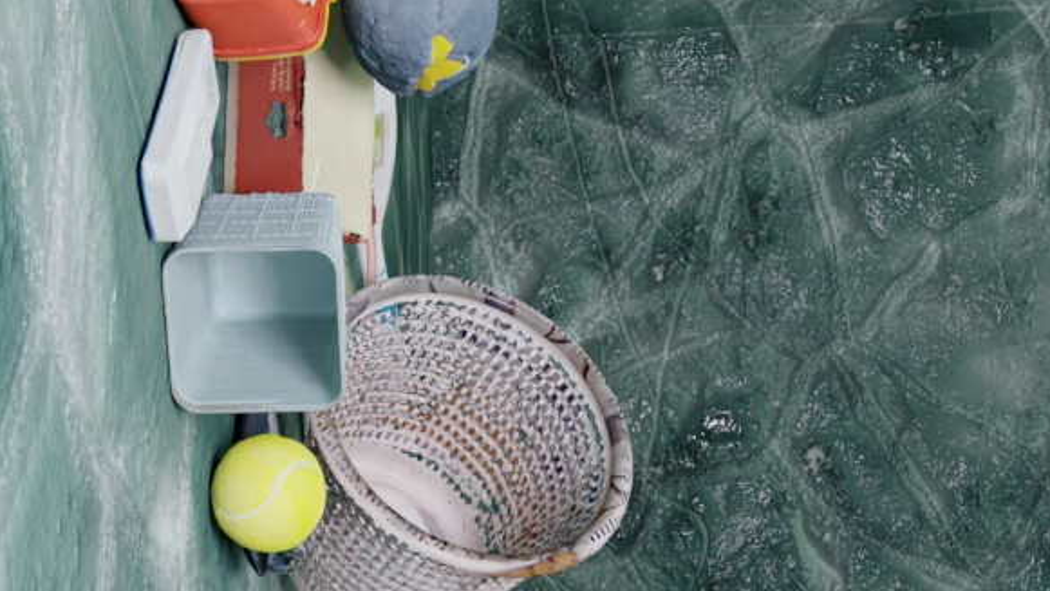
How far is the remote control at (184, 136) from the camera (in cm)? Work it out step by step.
Opposite edges: (200, 28), (160, 242)
Physical size across the view ≈ 11.0 cm
Size in pixels = √((200 − 160)² + (242 − 28)²) = 218 px
Focal length ≈ 1660 px
Depth = focal length × physical size ÷ size in pixels = 1660 × 11.0 ÷ 218 = 83.8 cm
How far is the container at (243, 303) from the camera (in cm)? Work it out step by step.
Opposite edges: (255, 194), (255, 413)
Physical size across the view ≈ 11.7 cm
Size in pixels = 413 − 194 = 219 px
Depth = focal length × physical size ÷ size in pixels = 1660 × 11.7 ÷ 219 = 88.7 cm
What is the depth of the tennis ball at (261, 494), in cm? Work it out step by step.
Opposite edges: (268, 434), (268, 553)
Physical size across the view ≈ 6.7 cm
Size in pixels = 553 − 434 = 119 px
Depth = focal length × physical size ÷ size in pixels = 1660 × 6.7 ÷ 119 = 93.5 cm
